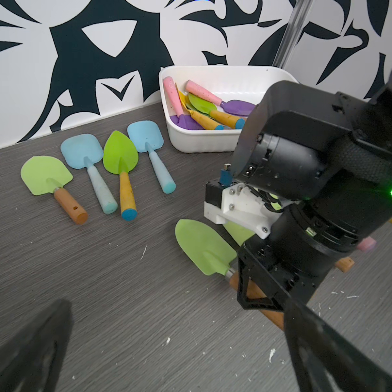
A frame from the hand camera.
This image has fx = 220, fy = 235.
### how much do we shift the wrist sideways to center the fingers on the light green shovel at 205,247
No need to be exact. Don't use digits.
Right: five centimetres.

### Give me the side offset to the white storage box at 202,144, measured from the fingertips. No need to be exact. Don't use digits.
Right: six centimetres.

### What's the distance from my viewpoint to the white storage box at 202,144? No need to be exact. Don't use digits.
Forty-five centimetres.

